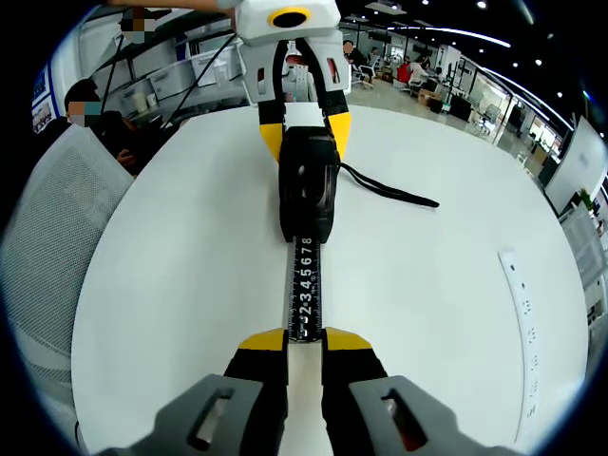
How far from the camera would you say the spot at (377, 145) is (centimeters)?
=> 30.2
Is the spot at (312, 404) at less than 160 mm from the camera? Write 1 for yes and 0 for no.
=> 1
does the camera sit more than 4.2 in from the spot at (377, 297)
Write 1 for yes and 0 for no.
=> 1
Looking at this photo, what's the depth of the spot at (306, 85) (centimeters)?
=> 74.6
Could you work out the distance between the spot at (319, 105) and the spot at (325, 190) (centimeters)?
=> 8.5
